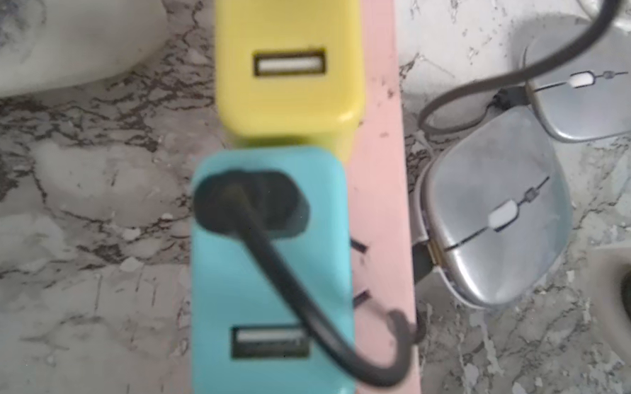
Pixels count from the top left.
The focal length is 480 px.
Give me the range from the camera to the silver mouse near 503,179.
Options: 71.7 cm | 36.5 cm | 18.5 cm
18.5 cm
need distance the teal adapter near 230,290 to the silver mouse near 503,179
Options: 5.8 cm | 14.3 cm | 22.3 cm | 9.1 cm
14.3 cm
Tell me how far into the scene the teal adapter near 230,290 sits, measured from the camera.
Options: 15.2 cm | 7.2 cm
7.2 cm
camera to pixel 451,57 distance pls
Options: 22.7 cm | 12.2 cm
22.7 cm
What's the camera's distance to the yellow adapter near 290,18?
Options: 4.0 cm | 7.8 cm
7.8 cm
